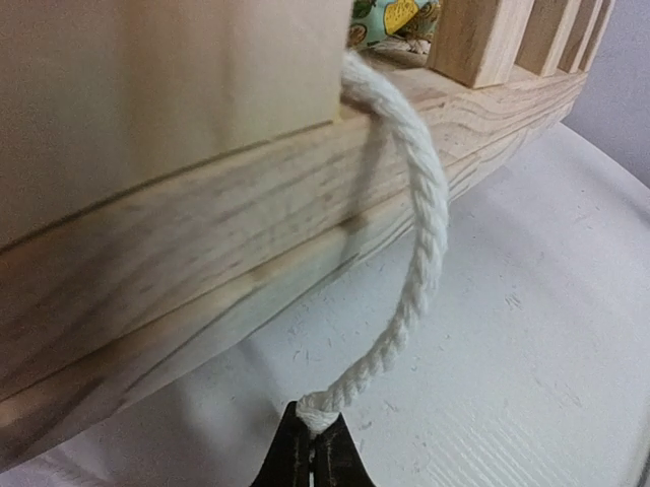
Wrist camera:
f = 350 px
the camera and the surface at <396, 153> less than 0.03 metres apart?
No
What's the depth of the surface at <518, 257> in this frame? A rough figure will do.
0.22 metres
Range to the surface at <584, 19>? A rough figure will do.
0.12 metres
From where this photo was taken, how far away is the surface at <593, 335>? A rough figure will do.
0.17 metres
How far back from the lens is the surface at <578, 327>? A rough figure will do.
0.18 metres
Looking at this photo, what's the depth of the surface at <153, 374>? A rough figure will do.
0.05 metres
